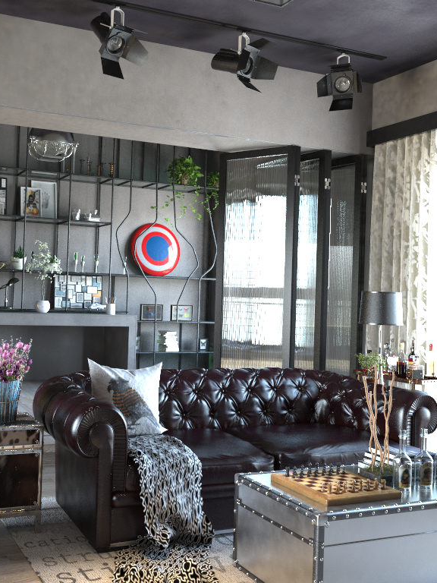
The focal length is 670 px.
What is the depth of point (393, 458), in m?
3.55
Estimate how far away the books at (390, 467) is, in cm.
354.8
